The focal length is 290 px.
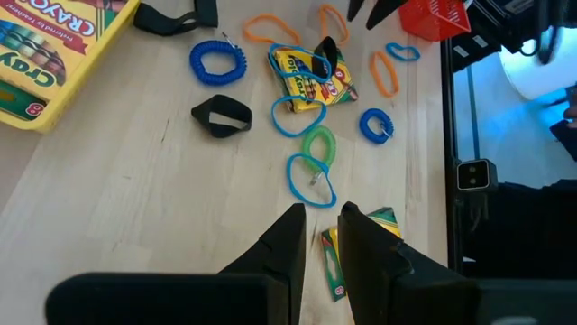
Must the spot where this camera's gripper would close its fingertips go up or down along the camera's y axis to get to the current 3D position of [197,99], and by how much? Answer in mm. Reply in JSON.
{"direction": "up", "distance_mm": 79}

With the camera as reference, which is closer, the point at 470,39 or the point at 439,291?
the point at 439,291

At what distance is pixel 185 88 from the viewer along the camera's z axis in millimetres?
261

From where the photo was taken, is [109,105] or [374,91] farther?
[374,91]

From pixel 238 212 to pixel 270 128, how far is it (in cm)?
9.1

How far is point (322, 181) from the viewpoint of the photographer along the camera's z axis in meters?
0.315

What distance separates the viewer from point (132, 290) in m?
0.036

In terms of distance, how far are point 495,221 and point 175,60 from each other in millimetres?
456

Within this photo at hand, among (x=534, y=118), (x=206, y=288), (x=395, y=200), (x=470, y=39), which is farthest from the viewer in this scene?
(x=534, y=118)

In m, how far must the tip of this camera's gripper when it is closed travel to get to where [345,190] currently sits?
0.226

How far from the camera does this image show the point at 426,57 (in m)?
0.491

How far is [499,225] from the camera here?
1.350 feet

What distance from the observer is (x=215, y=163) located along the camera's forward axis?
26.0 centimetres

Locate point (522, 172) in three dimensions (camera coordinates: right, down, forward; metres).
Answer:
(1.912, 0.058, 2.387)

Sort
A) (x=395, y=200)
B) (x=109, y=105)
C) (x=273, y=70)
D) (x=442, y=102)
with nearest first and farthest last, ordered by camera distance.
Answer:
(x=109, y=105) → (x=273, y=70) → (x=395, y=200) → (x=442, y=102)

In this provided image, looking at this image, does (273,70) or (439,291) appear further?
(273,70)

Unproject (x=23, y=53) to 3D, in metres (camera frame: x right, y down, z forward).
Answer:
(-0.171, -0.072, 0.185)

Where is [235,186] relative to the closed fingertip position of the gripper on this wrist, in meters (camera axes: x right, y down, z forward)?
(-0.060, 0.000, 0.155)

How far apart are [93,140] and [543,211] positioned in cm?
56.3

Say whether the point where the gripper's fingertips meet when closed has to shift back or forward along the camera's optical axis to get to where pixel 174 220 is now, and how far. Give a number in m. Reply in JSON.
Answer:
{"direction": "forward", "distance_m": 0.122}

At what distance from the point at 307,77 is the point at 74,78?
21.9 centimetres

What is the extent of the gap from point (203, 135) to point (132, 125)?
0.183ft

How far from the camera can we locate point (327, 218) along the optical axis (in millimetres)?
308

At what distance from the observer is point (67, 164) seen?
20.4cm

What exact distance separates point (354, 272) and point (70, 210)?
206mm

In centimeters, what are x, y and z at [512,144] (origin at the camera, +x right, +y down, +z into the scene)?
(184.4, -17.4, 240.6)

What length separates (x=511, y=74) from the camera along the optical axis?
2663 mm
